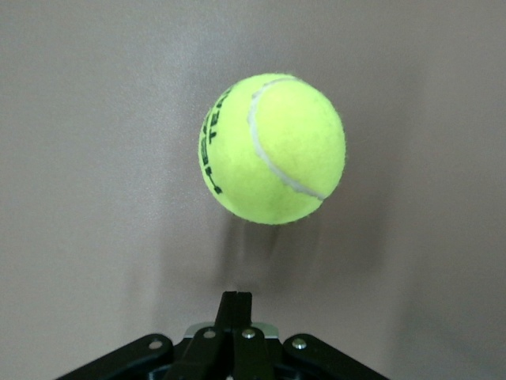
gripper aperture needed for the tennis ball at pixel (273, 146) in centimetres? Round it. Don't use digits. Six centimetres
